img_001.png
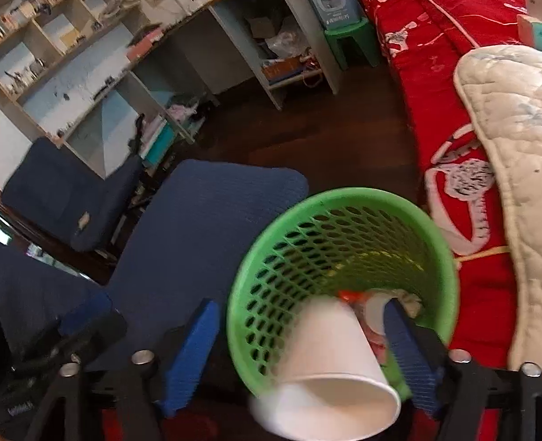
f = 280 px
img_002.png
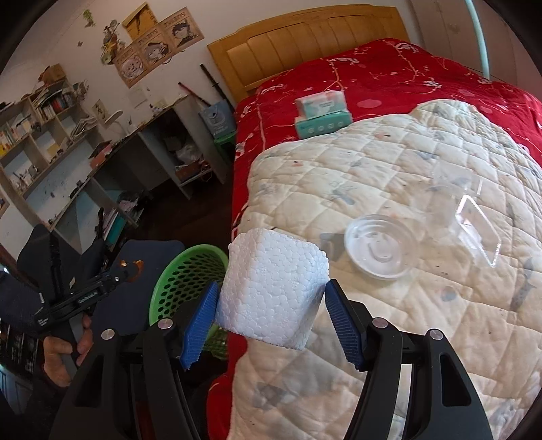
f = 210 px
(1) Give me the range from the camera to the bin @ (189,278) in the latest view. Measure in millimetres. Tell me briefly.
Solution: 550 millimeters, roughly.
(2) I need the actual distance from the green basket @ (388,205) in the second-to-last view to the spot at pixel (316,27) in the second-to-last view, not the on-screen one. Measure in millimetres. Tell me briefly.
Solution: My estimate is 1389 millimeters.
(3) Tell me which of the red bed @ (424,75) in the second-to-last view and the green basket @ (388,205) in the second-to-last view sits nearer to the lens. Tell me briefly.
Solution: The green basket is closest.
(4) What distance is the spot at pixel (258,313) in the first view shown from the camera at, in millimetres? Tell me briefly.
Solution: 362 millimeters from the camera.
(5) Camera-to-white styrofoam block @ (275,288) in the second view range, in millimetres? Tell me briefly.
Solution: 107 millimeters or so.
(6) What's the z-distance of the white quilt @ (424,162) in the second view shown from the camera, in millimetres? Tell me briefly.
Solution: Around 291 millimeters.
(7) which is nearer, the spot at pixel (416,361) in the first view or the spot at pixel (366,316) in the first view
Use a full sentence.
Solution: That would be the spot at pixel (416,361) in the first view.
